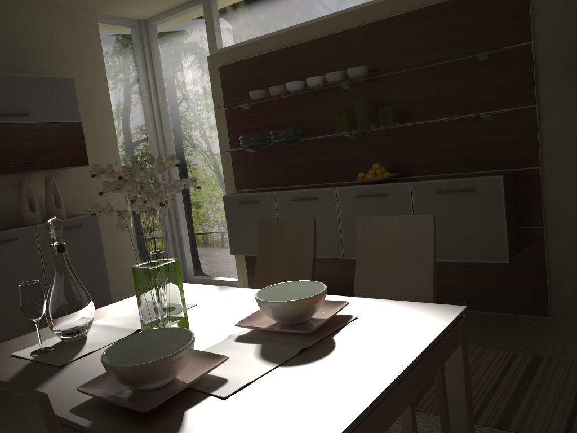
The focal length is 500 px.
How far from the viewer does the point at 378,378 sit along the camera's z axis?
117 cm

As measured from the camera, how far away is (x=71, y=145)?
4.40 metres

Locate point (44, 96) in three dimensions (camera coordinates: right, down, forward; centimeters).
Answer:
(-206, -101, 421)

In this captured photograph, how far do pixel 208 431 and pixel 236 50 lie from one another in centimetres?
423

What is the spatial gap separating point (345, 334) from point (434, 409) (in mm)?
1291

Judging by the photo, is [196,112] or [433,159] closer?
[433,159]

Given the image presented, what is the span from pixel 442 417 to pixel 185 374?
131cm

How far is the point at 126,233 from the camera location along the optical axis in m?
5.22

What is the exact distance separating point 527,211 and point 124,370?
3050mm

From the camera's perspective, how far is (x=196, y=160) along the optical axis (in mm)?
5470

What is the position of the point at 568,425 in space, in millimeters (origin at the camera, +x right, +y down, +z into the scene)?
(1235, 920, 2201)

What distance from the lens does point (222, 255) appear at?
5.48 metres

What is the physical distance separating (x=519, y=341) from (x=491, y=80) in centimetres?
174

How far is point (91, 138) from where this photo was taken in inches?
194

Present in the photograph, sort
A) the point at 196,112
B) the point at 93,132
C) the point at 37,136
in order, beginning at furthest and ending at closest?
the point at 196,112, the point at 93,132, the point at 37,136

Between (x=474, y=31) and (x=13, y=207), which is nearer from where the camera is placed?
(x=474, y=31)

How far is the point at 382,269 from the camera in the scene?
7.06 ft

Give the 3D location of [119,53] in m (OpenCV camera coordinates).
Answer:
(-1.80, -1.74, 5.34)

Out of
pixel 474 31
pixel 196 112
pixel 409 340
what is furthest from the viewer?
pixel 196 112

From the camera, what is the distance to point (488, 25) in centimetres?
336

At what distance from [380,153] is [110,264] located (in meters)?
2.93

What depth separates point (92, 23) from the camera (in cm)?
497

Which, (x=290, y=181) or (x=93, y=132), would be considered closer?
(x=290, y=181)
